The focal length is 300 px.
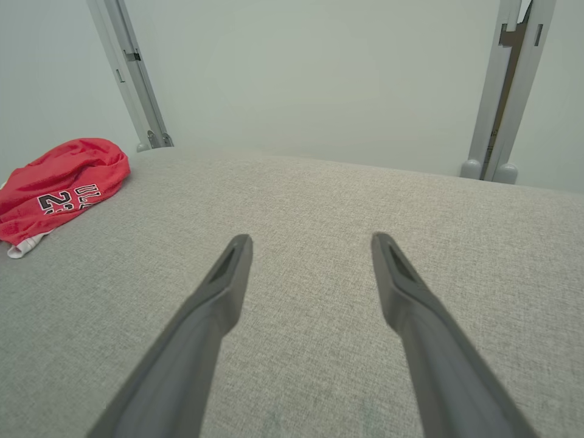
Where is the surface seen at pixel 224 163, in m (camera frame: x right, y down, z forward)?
(-0.099, -0.083, 0.452)

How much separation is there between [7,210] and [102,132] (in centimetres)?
59.6

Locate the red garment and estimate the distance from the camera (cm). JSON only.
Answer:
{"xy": [42, 194], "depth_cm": 36.4}

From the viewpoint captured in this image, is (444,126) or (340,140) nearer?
(444,126)

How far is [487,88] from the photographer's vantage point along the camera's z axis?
1.889ft

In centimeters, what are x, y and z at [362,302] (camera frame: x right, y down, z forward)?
(4.9, 5.7, 20.4)

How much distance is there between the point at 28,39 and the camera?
2.179 feet

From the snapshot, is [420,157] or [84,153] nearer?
[84,153]

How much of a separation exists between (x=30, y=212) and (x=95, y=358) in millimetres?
252

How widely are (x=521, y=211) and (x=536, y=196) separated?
0.049m

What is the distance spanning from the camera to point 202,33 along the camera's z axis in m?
0.808

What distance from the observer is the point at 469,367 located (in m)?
0.062

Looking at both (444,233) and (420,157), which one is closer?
(444,233)

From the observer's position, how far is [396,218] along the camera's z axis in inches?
10.93

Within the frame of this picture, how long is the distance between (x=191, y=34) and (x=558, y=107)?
2.884ft

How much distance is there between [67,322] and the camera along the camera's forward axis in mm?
230

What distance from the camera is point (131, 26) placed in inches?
35.65

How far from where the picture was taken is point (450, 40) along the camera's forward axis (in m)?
0.563
